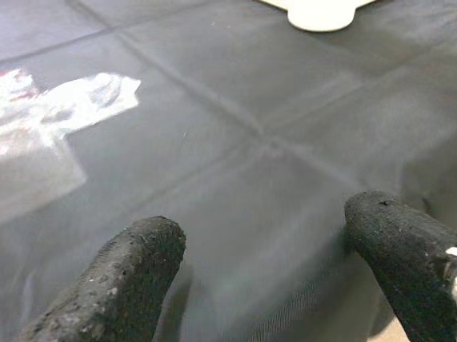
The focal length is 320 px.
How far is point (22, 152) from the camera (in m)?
0.17
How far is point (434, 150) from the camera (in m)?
0.16
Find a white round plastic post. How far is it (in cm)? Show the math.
Location: (310, 15)
Endpoints: (288, 15), (353, 15)
Apparent size = 353 − 288 = 65 px
Real size ≈ 5.2 cm
Distance = focal length × real size / apparent size = 320 × 5.2 / 65 = 25.6 cm
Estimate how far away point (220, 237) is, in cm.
13.2
